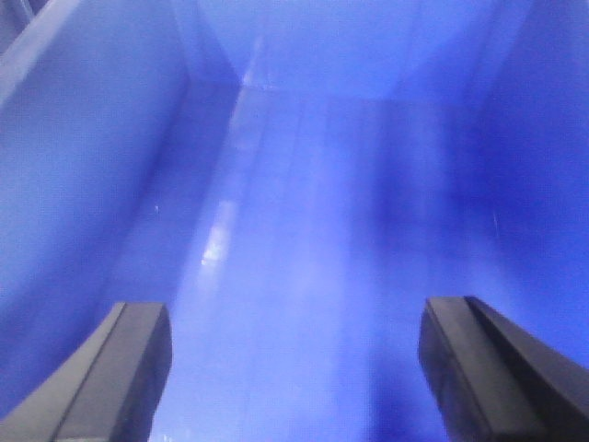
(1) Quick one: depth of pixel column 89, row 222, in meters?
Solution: ~0.319 m
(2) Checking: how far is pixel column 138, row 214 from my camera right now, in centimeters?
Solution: ~38.9 cm
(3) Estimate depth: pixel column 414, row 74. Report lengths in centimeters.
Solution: ~45.7 cm
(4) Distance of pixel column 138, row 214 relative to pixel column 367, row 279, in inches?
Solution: ~7.9 in
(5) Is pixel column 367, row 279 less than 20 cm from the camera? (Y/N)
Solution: N
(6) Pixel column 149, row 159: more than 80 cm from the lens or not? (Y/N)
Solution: N
